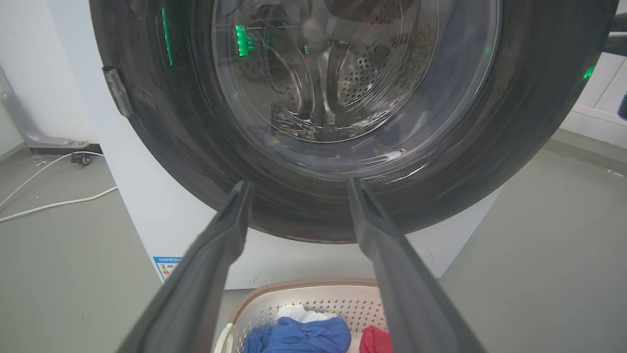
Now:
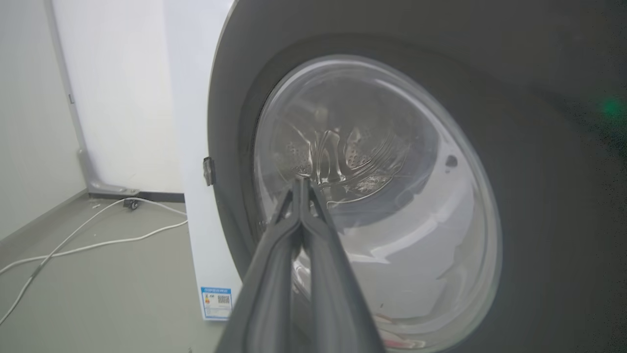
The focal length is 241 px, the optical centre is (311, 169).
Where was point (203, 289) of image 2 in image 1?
[156, 259]
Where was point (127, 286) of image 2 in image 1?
[76, 255]
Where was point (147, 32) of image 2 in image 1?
out of view
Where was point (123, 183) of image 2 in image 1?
[68, 134]
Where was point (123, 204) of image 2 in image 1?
[71, 159]
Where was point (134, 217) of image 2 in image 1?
[87, 174]
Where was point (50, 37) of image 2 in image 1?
out of view
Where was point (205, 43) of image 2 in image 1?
out of view
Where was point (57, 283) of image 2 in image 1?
out of view
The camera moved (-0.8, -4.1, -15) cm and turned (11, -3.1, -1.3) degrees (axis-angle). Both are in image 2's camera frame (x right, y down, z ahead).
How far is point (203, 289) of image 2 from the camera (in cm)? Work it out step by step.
Same point in image 1: (156, 259)
Lens distortion: small
Corrected for the turn = (156, 259) rotated by (-11, 3.1, 1.3) degrees = (158, 308)
Shift in x = 158 - 203 = -45 px
Pixels from centre = 158 - 311 = -153 px
Depth = (focal length · move right - pixels from centre · move ahead) / shift = (241 · (-0.8) - (-153) · (-15)) / (-45) = (-192.8 - 2295) / (-45) = -2487.8 / (-45) = 55.3 cm
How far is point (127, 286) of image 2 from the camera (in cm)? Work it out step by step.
Same point in image 1: (76, 255)
Lens distortion: too large to triangulate
Depth ≈ 70.3 cm
